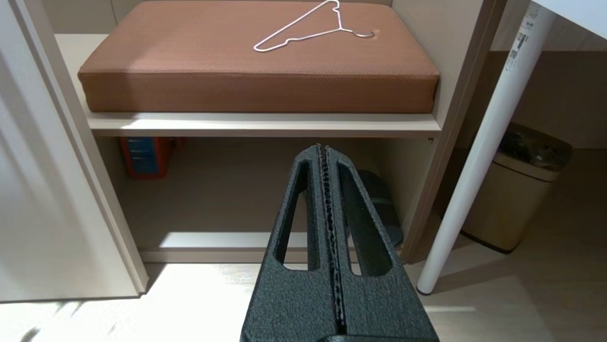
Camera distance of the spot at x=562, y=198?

1.175 meters

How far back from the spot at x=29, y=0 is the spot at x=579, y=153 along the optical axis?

0.881 meters

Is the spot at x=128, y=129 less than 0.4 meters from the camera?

nope

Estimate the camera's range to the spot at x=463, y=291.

0.913 meters

